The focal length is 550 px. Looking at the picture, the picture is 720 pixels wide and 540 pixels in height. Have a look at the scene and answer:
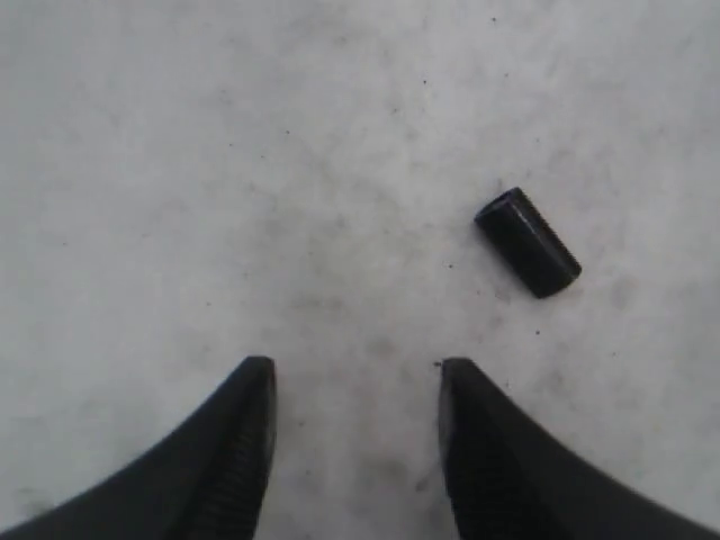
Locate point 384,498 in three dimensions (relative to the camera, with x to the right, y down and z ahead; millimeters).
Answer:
(7, 87, 189)

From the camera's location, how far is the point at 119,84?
181 millimetres

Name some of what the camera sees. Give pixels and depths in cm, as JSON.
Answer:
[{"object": "loose sleeve", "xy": [527, 241], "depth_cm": 17.5}]

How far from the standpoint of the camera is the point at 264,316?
18.5 cm

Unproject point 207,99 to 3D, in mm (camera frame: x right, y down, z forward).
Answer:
(-52, -49, 183)

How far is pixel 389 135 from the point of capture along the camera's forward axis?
187mm

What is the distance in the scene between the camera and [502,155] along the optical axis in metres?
0.190

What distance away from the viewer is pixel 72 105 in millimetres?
180

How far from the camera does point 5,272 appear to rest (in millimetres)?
179

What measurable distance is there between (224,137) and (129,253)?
0.049 meters

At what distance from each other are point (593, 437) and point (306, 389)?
102 millimetres

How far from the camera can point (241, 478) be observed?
90 millimetres

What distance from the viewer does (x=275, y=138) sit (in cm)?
18.5

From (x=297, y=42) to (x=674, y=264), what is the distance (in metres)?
0.152
